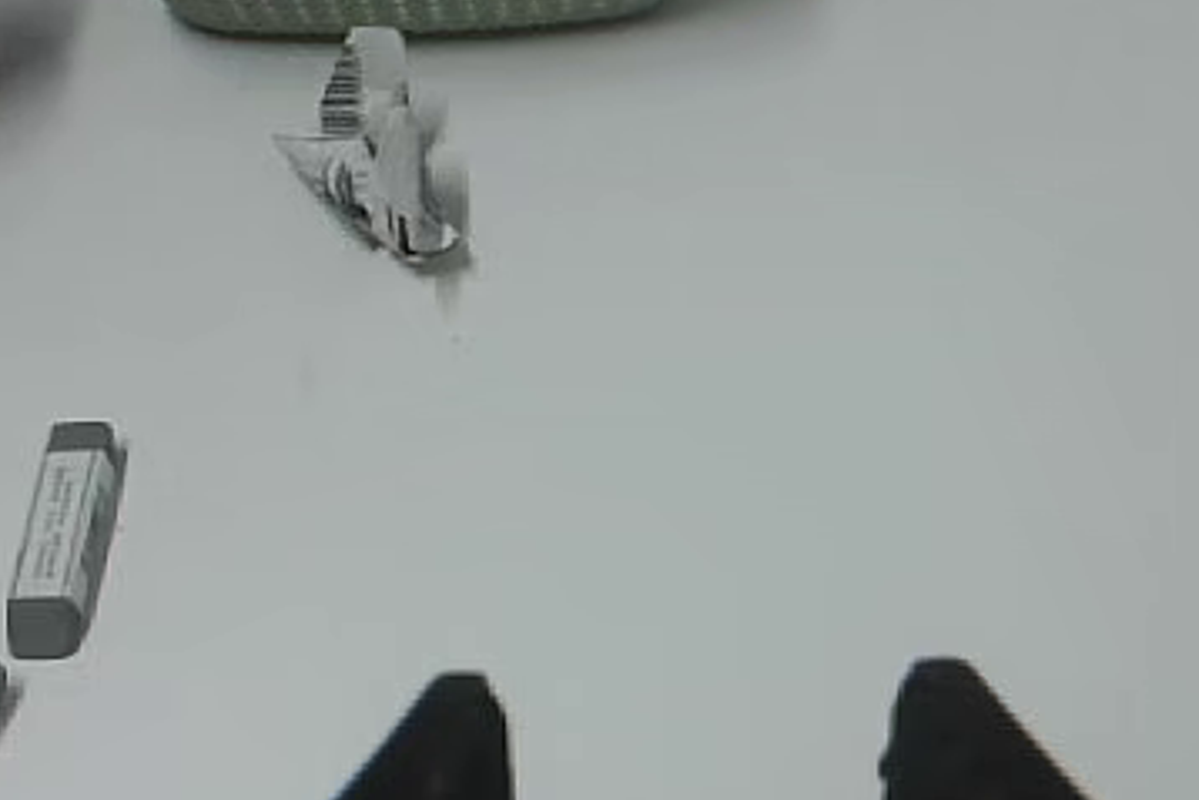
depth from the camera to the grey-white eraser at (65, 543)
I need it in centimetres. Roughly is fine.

38 cm

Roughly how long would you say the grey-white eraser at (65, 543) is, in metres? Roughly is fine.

0.06 m

